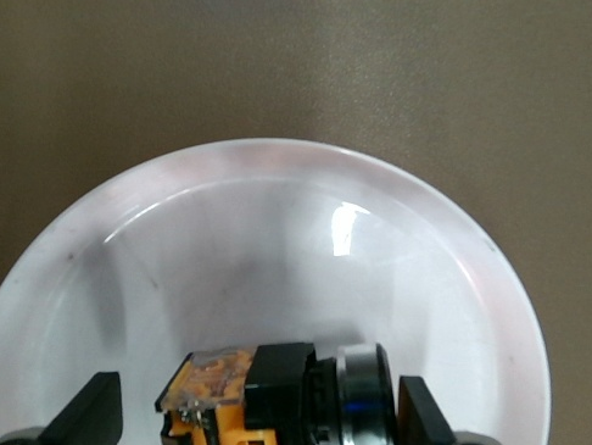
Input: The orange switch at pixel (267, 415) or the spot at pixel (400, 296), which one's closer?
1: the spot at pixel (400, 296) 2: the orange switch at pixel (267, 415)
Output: 2
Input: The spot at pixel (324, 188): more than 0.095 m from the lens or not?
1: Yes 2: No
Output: 1
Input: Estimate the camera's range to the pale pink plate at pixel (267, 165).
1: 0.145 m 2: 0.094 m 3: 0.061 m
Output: 1
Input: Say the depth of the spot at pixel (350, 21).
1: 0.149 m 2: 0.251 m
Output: 1
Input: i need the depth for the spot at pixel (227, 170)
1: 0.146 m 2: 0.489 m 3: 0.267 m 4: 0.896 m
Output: 1
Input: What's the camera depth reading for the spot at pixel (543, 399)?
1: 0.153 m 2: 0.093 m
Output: 1
